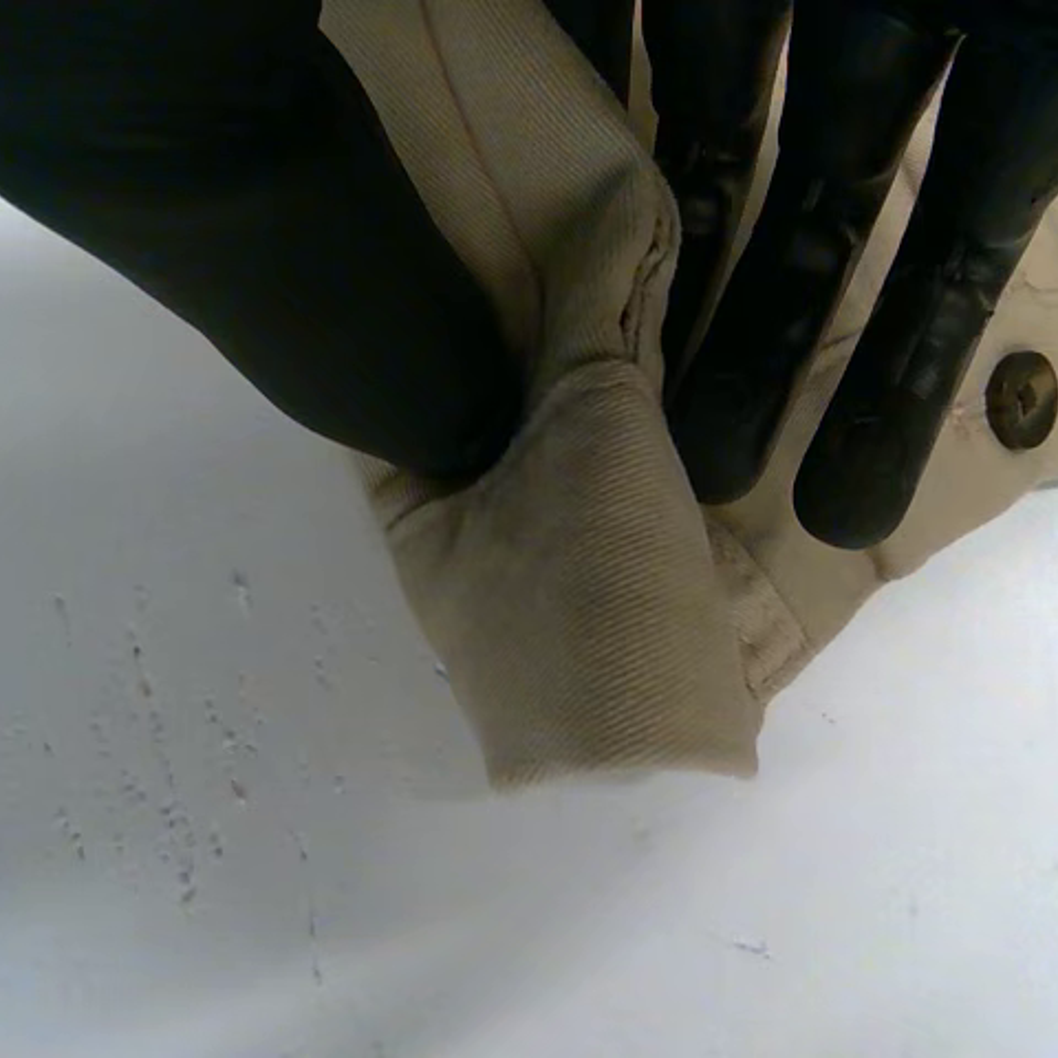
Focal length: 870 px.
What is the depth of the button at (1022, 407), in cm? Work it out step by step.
Actual size ≈ 2.2 cm
Opposite edges: (1022, 351), (1022, 450)
Size in pixels = 450 - 351 = 99 px
Depth = focal length × actual size / size in pixels = 870 × 2.2 / 99 = 19.3 cm
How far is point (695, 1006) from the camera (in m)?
0.129
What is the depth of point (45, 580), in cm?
10.5
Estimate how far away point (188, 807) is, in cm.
10.7
